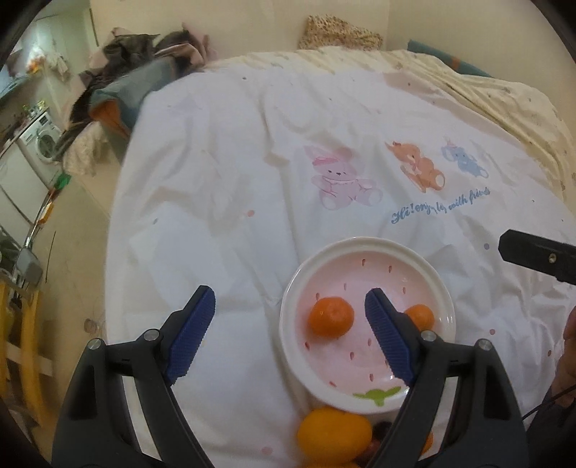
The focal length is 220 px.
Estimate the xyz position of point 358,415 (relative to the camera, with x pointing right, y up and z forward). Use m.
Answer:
(0.061, -0.161, 0.137)

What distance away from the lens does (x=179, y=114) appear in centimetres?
37.2

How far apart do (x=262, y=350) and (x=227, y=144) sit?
0.345m

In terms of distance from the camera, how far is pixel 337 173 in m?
0.347

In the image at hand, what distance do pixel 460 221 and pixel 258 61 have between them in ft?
2.774

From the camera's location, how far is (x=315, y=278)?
0.240m

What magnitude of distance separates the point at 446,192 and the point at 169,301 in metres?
0.448

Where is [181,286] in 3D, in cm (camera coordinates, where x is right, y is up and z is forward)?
(-11.9, -6.1, 22.0)

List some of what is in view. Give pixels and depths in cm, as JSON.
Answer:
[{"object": "pink strawberry-print plate", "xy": [433, 275], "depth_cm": 22.4}]

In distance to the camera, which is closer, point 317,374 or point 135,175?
point 317,374

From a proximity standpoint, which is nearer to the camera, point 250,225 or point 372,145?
point 250,225

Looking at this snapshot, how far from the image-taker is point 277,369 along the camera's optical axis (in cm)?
18.3

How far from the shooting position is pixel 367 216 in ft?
0.979

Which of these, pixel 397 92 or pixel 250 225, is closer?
pixel 250 225

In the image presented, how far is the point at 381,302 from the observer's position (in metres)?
0.097

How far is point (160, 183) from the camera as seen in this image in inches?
11.66

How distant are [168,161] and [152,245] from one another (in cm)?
15.5

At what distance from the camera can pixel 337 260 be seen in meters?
0.251
